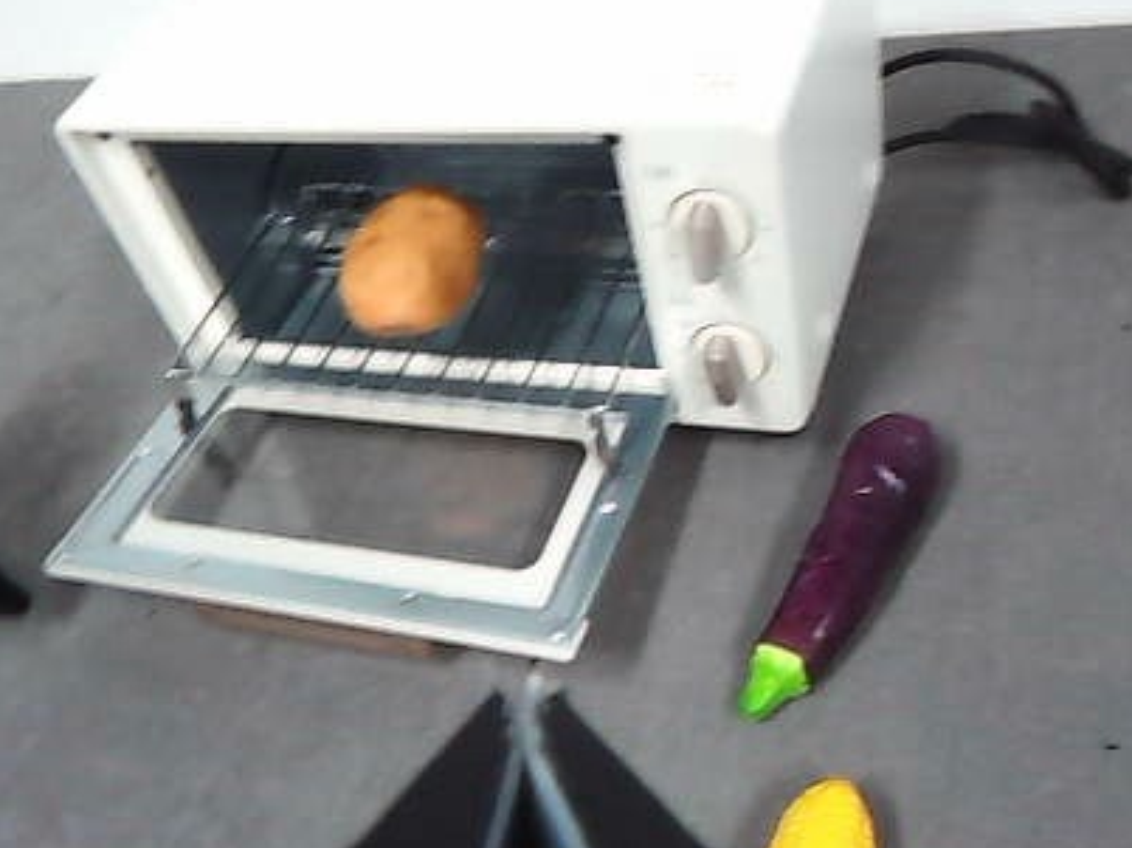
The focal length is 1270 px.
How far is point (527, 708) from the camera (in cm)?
12.8
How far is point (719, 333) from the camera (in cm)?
58.2
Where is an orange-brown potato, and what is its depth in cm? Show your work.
Pixel: (409, 274)
Endpoints: (394, 336), (431, 186)
Apparent span = √((431 − 394)² + (336 − 186)²) = 154 px
Physical span ≈ 7.7 cm
Depth = focal length × physical span ÷ apparent span = 1270 × 7.7 ÷ 154 = 63.5 cm
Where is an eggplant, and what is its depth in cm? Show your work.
Pixel: (885, 485)
Endpoints: (803, 554), (880, 588)
Apparent span = √((880 − 803)² + (588 − 554)²) = 84 px
Physical span ≈ 3.7 cm
Depth = focal length × physical span ÷ apparent span = 1270 × 3.7 ÷ 84 = 55.9 cm
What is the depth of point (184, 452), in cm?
70.5
